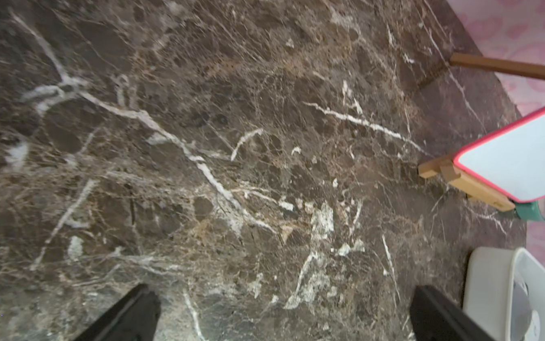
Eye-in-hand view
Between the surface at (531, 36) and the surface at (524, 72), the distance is 22 centimetres.
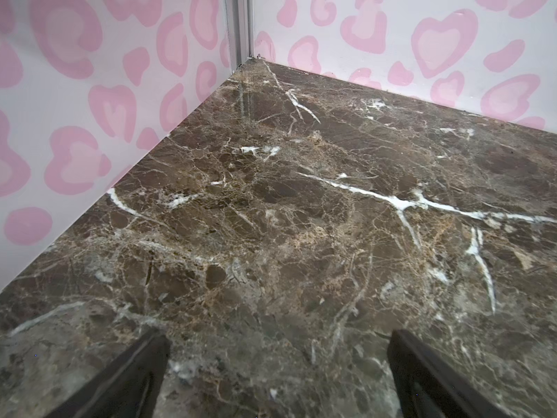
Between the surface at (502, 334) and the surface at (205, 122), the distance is 33 centimetres.
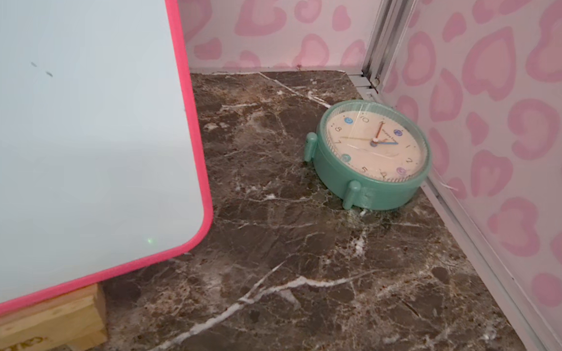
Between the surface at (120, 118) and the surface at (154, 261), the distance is 8 centimetres.
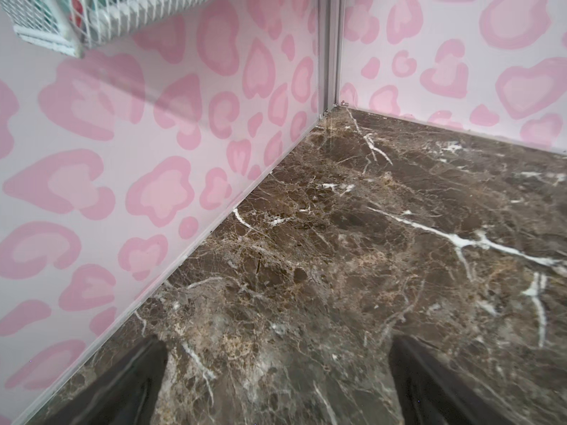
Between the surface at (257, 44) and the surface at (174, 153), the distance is 18 centimetres.
